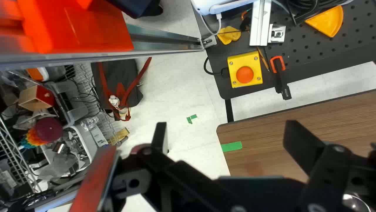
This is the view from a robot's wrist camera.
**Does the gap between the lens and the orange-and-black clamp near (281, 79) exceed 1200 millimeters? Return JSON.**
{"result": false}

**Please report the distance between the lens and the brown worktop near (264, 132). Answer in mm. No need to be exact. Return JSON.**
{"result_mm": 610}

**depth check: the black pegboard bench near (323, 56) vs the pale floor near (194, 135), which is farther
Return JSON.**
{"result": "pale floor"}

**I want the one farther from the camera, the spot at pixel (187, 125) or the spot at pixel (216, 20). Return JSON.**
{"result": "spot at pixel (187, 125)"}

**For this photo, is the spot at pixel (205, 153) or the yellow emergency-stop box near (244, 72) closer to the camera? Return JSON.**
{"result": "yellow emergency-stop box near (244, 72)"}

**Which has the lower depth value, the spot at pixel (286, 14) or the spot at pixel (69, 117)? Return JSON.**
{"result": "spot at pixel (286, 14)"}

**Give me the depth of the spot at pixel (109, 137). Answer in mm. No need to be exact. Return JSON.**
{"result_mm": 1568}

**Say the depth of the spot at pixel (331, 163). Answer in mm. No need to be exact. Return JSON.**
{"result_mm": 100}

